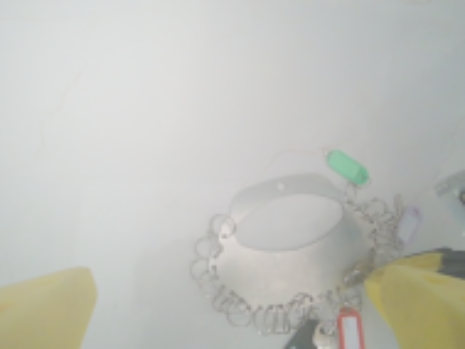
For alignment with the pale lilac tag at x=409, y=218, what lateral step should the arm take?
right: 7.3in

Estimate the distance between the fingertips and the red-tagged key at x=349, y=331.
8.8in

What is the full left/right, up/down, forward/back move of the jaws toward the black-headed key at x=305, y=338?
right: 2.4in, then down: 6.6in, then forward: 3.7in

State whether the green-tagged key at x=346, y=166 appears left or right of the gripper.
right

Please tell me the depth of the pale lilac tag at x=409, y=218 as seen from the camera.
11.8in

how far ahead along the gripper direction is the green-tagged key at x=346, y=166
7.9in

